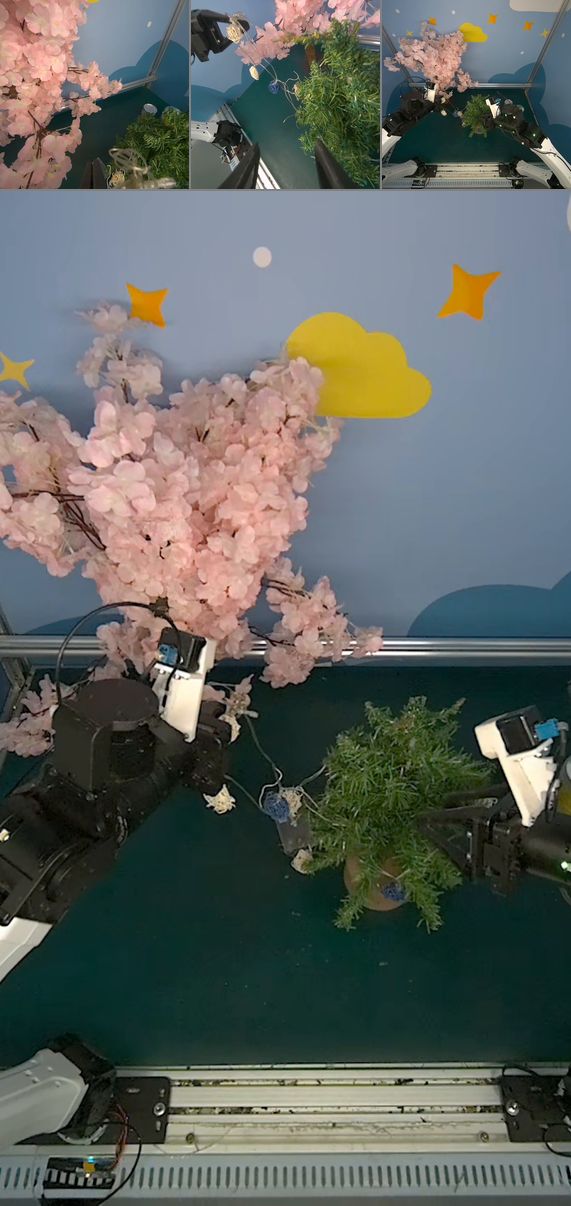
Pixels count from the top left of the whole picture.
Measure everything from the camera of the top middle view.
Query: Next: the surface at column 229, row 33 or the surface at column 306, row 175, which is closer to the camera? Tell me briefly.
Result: The surface at column 229, row 33, I think.
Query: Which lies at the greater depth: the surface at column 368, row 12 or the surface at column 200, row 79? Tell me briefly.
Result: Probably the surface at column 200, row 79.
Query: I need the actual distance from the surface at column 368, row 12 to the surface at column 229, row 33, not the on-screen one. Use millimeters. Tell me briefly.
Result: Roughly 336 mm in a straight line.
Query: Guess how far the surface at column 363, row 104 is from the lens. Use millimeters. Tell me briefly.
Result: I'd estimate 149 mm.
